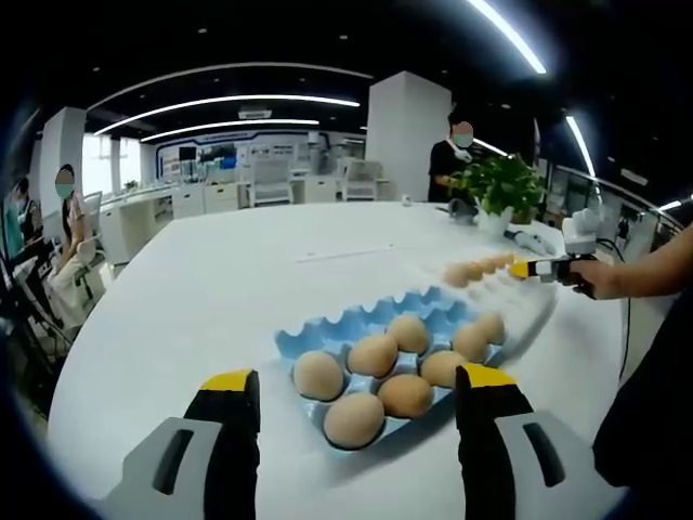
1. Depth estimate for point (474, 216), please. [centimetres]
88.1 cm
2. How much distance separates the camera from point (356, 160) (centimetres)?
261.9 cm
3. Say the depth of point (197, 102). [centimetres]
290.6 cm
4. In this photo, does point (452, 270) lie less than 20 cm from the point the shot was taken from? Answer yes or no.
no
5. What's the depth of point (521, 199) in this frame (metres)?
0.638 m
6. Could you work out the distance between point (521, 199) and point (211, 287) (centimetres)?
92.9 cm
